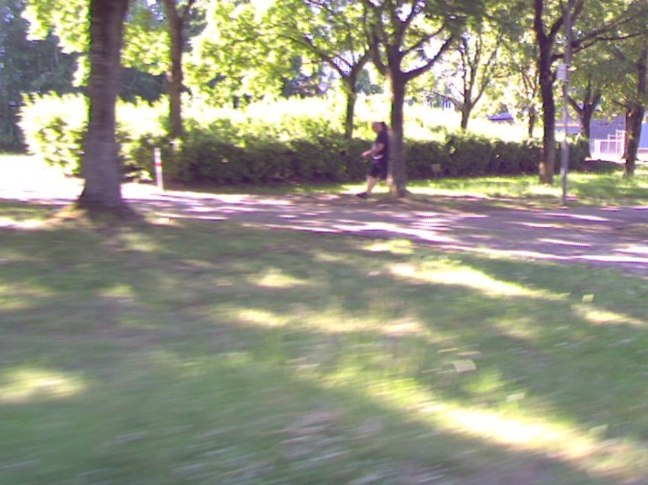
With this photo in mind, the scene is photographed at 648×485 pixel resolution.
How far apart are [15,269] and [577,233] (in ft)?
26.0

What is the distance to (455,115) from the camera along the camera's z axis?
35.9 m

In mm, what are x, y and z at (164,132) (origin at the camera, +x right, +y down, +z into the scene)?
(-3706, -2544, 22271)

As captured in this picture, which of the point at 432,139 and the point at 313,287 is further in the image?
the point at 432,139

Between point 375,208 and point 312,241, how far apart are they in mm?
5817

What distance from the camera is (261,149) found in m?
24.1

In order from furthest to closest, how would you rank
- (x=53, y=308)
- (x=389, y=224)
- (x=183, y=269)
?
1. (x=389, y=224)
2. (x=183, y=269)
3. (x=53, y=308)

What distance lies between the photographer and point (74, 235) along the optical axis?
10.8 metres

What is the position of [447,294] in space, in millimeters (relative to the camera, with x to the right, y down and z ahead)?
(1021, 408, 7448)

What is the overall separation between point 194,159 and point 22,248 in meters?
12.6

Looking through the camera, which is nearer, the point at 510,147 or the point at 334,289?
the point at 334,289

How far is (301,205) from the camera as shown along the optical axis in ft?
56.2

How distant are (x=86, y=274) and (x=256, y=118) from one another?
2032 centimetres

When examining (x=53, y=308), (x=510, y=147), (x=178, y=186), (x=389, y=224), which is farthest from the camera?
(x=510, y=147)

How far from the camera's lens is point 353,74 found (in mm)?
27870

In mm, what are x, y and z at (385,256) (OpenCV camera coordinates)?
(682, 147, 9912)

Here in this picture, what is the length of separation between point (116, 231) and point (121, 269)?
8.40ft

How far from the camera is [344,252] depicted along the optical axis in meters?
9.88

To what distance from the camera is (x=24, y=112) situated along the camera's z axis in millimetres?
24566

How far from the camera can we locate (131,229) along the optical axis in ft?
37.8

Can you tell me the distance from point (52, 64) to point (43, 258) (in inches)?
1764

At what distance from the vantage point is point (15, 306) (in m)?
7.04

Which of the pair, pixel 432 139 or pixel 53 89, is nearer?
pixel 432 139
